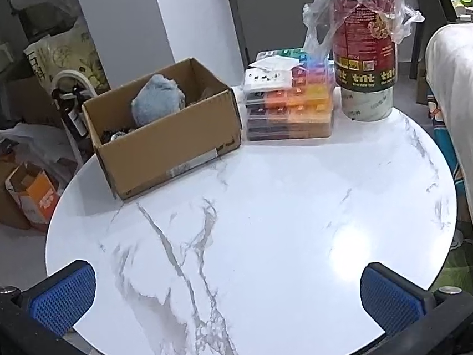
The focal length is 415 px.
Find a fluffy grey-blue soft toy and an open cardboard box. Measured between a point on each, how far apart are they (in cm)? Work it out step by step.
Fluffy grey-blue soft toy: pixel (158, 100), depth ≈ 62.1 cm
Open cardboard box: pixel (170, 154), depth ≈ 56.9 cm
Offset in the image plane ≈ 8.9 cm
Depth offset = 62.1 − 56.9 = 5.2 cm
Distance = √(offset in the image plane² + depth offset²) = √(8.9² + 5.2²) = 10.3 cm
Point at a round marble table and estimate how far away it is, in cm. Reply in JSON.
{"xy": [270, 232], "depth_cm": 48.4}
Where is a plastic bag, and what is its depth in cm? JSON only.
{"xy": [320, 15], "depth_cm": 55.1}
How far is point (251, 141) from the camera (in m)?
0.637
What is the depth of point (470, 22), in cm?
146.3
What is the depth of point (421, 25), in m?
1.811
